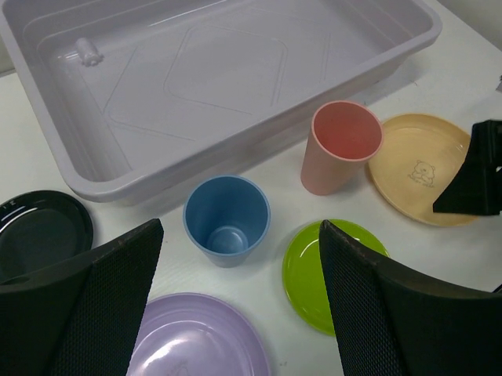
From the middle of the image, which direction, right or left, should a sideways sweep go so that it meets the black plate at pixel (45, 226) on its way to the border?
left
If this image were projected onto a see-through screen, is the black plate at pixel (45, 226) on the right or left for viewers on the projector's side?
left
